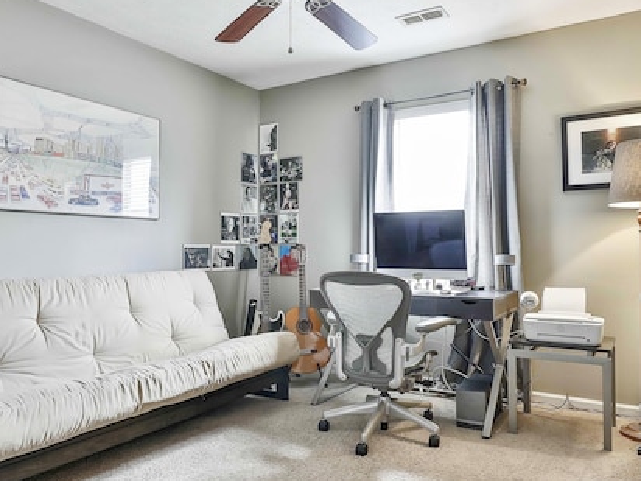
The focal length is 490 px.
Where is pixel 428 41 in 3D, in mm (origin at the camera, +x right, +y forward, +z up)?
(760, 3362, 1375)

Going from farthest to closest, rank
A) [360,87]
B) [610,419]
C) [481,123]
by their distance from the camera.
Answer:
1. [360,87]
2. [481,123]
3. [610,419]

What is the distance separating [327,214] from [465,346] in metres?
1.57

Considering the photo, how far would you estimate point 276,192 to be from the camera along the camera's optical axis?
438 centimetres

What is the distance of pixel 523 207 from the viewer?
3180 mm

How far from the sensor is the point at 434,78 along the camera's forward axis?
3574 millimetres

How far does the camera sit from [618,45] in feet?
9.43

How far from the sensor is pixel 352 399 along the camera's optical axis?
10.9 feet

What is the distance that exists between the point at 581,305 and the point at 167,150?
9.83 feet

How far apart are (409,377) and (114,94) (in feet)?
8.62

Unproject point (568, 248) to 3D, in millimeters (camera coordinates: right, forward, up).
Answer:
(1612, 3000, -50)

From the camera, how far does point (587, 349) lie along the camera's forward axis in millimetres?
2443

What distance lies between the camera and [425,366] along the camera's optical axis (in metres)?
2.66

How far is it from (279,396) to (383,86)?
96.1 inches

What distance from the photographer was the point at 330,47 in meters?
3.52

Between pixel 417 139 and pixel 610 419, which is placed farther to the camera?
pixel 417 139

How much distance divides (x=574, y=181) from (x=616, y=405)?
142 cm

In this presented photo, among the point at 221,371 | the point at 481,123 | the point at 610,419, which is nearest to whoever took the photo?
the point at 610,419

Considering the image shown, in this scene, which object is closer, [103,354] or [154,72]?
[103,354]

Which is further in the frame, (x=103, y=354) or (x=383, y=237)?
(x=383, y=237)

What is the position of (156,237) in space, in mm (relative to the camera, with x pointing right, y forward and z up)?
(-1159, 3620, 16)

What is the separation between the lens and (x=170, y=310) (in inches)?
127

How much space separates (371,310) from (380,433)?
71 centimetres
